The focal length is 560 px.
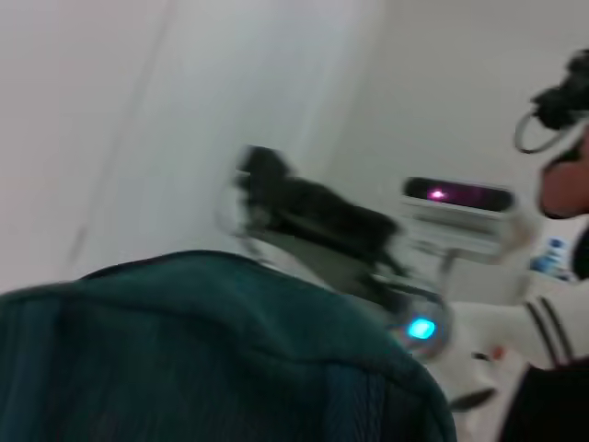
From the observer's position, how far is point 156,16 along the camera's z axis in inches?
23.19

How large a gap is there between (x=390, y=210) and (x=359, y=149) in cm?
17.3

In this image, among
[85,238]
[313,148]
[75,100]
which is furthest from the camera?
[313,148]

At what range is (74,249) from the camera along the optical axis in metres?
0.62

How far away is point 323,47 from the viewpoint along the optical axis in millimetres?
1085

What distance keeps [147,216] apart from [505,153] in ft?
3.13

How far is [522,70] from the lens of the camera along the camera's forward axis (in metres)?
1.33

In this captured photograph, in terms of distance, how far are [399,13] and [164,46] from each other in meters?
0.90

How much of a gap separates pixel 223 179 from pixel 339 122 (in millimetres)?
578

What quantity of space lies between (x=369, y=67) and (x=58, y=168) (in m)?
1.00

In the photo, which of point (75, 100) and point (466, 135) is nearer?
point (75, 100)

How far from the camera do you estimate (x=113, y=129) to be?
0.60 meters

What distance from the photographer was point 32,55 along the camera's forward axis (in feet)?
1.52

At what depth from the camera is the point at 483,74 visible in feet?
4.42

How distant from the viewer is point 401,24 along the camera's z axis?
1368 millimetres

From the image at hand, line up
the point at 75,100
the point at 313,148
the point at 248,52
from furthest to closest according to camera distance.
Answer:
the point at 313,148, the point at 248,52, the point at 75,100

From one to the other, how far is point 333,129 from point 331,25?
0.34 meters

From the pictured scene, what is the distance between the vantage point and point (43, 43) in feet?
1.54

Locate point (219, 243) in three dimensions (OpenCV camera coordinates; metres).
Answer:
(-0.122, 0.035, 0.990)

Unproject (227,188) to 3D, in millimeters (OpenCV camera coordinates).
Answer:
(-102, -59, 934)

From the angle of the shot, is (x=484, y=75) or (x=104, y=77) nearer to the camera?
(x=104, y=77)

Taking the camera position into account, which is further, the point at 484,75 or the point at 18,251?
the point at 484,75

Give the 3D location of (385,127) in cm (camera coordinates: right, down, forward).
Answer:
(24.0, -24.0, 140.1)
